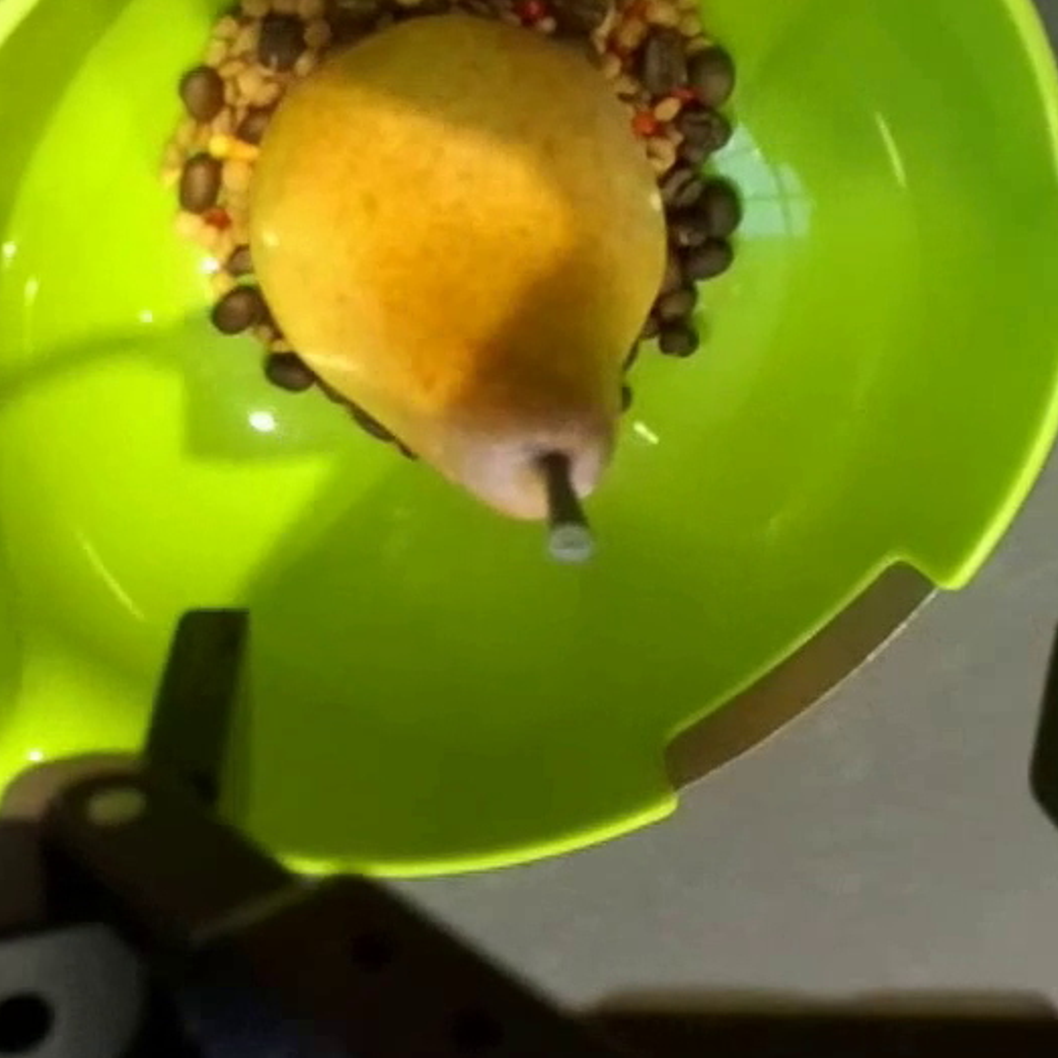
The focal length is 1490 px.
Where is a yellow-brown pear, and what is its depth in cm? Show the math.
Pixel: (455, 189)
Endpoints: (254, 196), (647, 309)
Size in pixels = √((647 - 254)² + (309 - 196)²) = 409 px
Physical size ≈ 6.5 cm
Depth = focal length × physical size / size in pixels = 1490 × 6.5 / 409 = 23.7 cm
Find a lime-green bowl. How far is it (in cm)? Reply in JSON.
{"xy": [104, 489], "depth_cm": 28.4}
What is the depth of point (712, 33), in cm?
26.5
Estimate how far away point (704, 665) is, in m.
0.29
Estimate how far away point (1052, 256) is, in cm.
22.9
